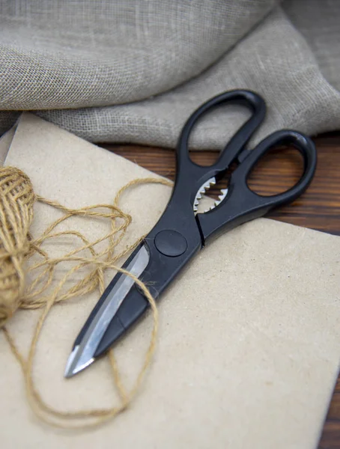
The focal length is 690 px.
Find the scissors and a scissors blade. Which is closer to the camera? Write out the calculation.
Scissors: pixel (189, 222), depth ≈ 41.2 cm
Scissors blade: pixel (105, 313), depth ≈ 37.0 cm
Depths: 37.0 < 41.2
Closer: scissors blade
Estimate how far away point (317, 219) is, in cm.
45.3
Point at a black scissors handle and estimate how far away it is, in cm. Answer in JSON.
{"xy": [250, 200], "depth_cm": 42.7}
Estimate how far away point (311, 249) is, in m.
0.424
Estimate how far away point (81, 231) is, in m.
0.420
